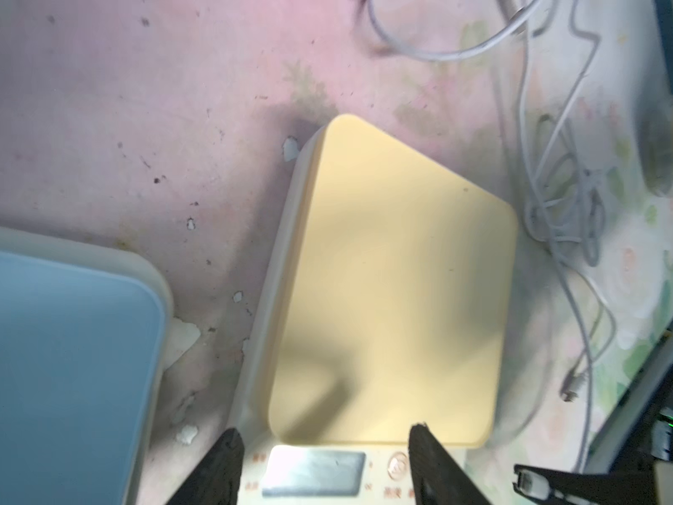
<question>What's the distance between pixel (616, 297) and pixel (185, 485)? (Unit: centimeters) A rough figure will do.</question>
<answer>About 40 cm.</answer>
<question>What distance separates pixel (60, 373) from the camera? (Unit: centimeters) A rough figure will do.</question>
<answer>Somewhere near 7 cm.</answer>
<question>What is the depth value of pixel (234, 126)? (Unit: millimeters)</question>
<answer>Pixel (234, 126) sits about 129 mm away.</answer>
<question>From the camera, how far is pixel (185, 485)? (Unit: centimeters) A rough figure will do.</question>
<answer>I'd estimate 6 cm.</answer>
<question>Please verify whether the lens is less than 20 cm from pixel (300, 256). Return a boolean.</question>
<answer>True</answer>
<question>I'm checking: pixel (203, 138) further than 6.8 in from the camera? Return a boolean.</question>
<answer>False</answer>
